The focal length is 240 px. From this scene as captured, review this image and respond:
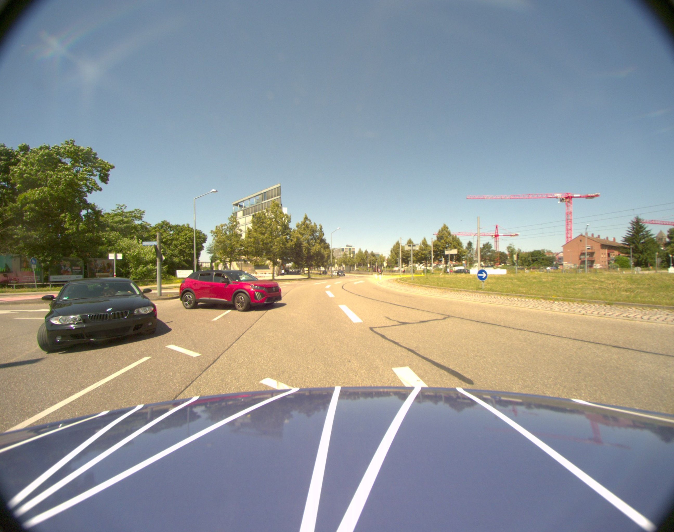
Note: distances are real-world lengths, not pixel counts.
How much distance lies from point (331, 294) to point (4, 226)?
115 ft

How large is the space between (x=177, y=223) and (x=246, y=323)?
290 feet

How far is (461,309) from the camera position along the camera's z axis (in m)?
8.44

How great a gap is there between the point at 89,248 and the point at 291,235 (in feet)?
79.2

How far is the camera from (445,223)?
7186cm

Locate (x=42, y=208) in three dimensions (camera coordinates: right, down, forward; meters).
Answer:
(-28.36, -5.76, 22.68)

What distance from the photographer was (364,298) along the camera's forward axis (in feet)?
39.4

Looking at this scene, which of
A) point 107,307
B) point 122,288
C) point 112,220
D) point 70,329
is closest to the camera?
point 70,329

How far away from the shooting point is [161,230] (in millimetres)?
63494

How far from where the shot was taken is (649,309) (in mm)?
6805

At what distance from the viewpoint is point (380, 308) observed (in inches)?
353

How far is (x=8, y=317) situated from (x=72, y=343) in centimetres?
935

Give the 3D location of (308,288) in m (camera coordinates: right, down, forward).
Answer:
(-2.38, 1.59, 18.80)

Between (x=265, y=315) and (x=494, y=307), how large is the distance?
8.26m

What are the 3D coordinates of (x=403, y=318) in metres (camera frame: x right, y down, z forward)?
(2.00, 1.53, 7.26)

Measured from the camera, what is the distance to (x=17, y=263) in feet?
71.6

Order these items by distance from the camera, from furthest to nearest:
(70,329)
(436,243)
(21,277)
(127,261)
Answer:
(436,243) > (127,261) > (21,277) > (70,329)

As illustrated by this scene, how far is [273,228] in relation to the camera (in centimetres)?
3630

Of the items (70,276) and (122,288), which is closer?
(122,288)

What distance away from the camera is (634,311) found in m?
6.98

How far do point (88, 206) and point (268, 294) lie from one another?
89.5 ft

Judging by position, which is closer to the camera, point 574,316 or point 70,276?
point 574,316

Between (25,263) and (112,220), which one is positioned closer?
(25,263)
